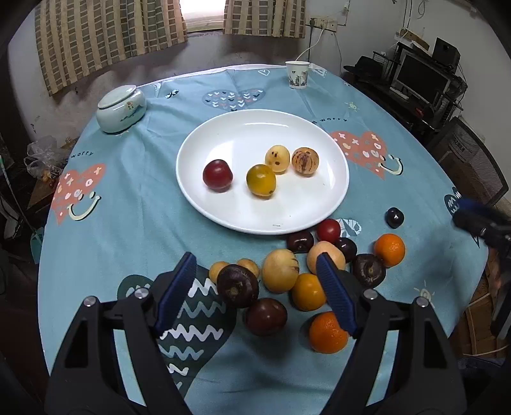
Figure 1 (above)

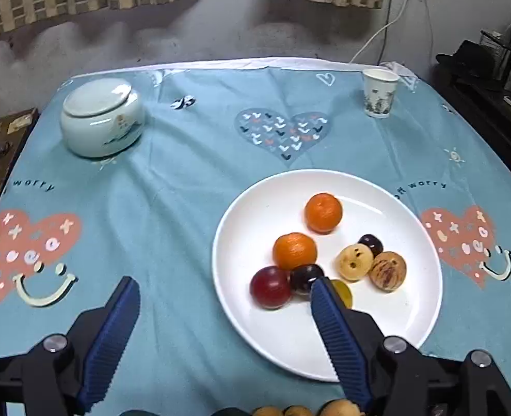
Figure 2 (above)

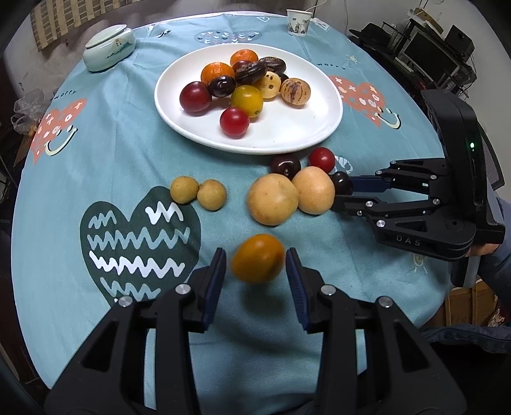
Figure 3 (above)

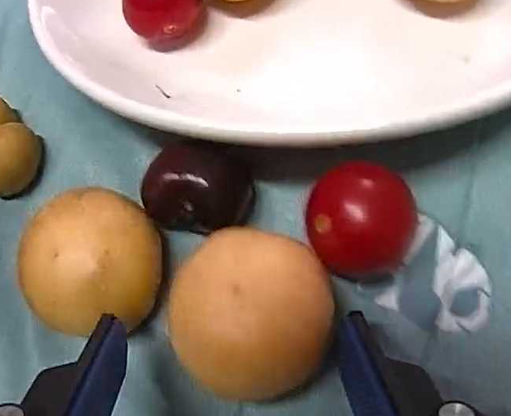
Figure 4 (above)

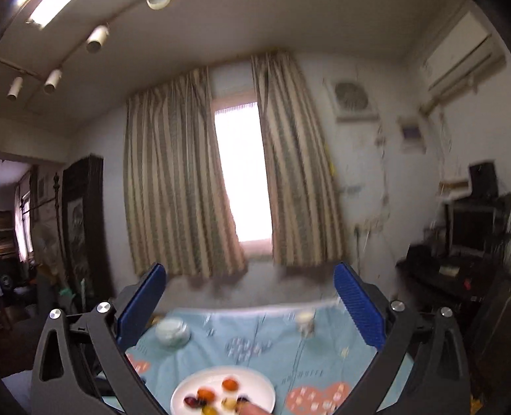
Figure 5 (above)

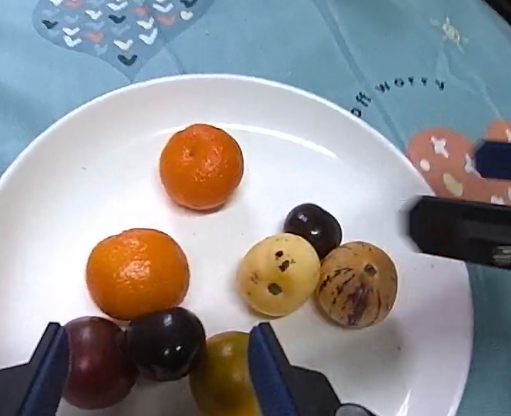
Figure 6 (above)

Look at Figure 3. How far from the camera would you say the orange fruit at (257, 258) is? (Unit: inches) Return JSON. {"value_in": 5.3}
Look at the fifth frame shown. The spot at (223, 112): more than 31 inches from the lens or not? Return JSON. {"value": true}
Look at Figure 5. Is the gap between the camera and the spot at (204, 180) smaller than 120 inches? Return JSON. {"value": true}
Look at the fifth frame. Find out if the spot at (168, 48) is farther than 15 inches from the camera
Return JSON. {"value": true}
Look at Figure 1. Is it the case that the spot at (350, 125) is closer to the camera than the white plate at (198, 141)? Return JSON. {"value": false}
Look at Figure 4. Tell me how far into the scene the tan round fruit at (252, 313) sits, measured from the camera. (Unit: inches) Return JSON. {"value_in": 4.2}
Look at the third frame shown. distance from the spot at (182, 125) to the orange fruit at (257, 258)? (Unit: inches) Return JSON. {"value_in": 6.5}
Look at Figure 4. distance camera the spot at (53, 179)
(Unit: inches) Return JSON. {"value_in": 6.6}
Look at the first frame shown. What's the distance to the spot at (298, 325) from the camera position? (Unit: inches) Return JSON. {"value_in": 6.8}
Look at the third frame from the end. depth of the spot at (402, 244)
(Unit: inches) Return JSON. {"value_in": 4.8}
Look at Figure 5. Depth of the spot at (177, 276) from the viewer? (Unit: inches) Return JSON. {"value_in": 53.4}
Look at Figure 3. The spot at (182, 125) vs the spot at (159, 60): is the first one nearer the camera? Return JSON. {"value": true}
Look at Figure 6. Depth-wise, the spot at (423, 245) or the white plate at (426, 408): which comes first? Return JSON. {"value": "spot at (423, 245)"}
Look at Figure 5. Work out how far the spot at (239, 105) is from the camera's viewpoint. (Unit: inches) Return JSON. {"value_in": 50.0}
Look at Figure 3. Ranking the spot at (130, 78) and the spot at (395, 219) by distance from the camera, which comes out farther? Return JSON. {"value": "spot at (130, 78)"}
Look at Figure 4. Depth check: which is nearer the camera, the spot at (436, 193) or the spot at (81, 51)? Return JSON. {"value": "spot at (436, 193)"}
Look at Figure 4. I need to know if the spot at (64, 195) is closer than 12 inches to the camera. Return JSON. {"value": true}
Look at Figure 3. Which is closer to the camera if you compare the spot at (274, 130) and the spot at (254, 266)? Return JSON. {"value": "spot at (254, 266)"}
